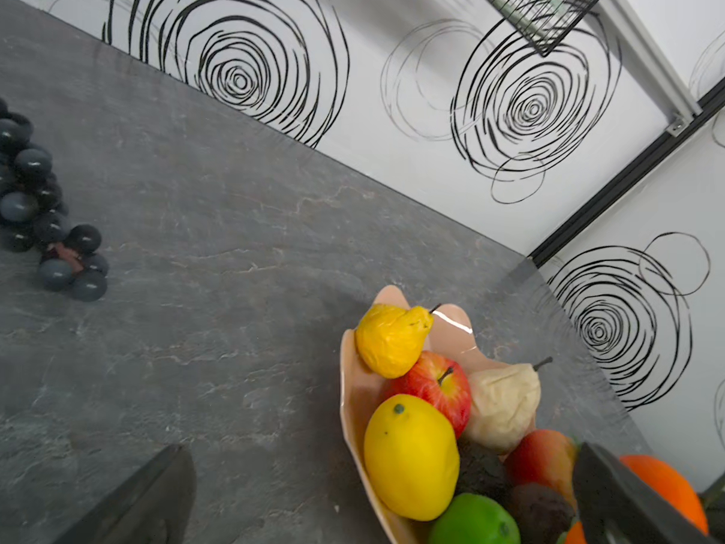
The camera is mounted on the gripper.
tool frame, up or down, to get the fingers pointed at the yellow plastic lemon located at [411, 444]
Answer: It's down.
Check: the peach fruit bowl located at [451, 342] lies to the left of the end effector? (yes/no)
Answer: no
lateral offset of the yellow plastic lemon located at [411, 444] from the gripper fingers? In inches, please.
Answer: 0.7 inches right, approximately.
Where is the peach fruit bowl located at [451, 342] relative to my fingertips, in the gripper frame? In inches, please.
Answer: Move the gripper 2.8 inches right, 7.7 inches down and 10.4 inches forward.
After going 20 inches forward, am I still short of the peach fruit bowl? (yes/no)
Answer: no
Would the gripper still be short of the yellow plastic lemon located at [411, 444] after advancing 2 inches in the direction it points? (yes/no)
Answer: yes
